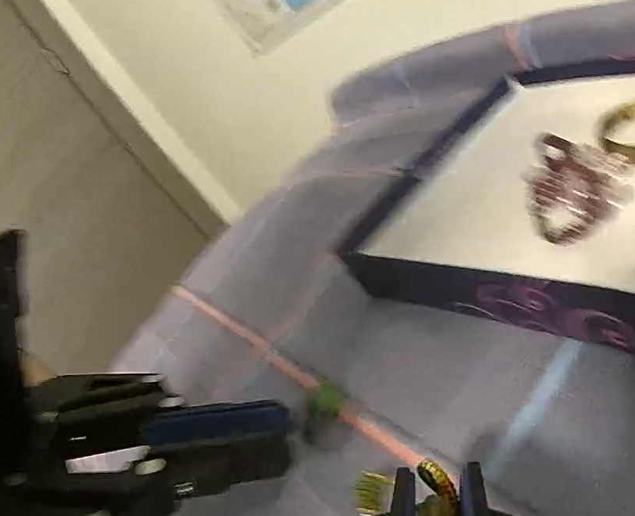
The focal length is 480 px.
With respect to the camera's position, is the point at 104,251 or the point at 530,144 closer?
the point at 530,144

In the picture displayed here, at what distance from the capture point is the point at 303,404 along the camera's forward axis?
0.716 ft

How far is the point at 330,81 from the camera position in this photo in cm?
66.5

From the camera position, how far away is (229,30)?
0.752 metres

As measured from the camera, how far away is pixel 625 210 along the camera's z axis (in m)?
0.175

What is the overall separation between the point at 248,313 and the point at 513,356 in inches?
8.22

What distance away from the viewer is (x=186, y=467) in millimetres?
145

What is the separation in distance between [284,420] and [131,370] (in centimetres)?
30.3

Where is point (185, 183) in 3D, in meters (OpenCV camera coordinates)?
(-0.415, -0.242, 1.455)

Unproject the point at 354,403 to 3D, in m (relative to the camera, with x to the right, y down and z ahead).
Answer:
(0.015, 0.062, 0.197)

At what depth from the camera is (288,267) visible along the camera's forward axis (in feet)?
1.120

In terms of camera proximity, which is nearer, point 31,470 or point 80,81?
point 31,470

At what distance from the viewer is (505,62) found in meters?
0.385

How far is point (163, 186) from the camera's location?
1.424 m

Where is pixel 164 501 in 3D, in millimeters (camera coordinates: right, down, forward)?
(-54, 75, 137)

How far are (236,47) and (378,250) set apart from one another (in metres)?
0.671

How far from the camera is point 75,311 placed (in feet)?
4.277

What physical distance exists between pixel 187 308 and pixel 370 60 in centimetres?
36.7

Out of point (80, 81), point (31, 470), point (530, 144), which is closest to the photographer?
point (31, 470)

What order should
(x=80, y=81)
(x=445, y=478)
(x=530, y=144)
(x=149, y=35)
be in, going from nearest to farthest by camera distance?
(x=445, y=478) < (x=530, y=144) < (x=149, y=35) < (x=80, y=81)

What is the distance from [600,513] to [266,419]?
4.67 inches

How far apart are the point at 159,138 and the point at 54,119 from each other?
347mm
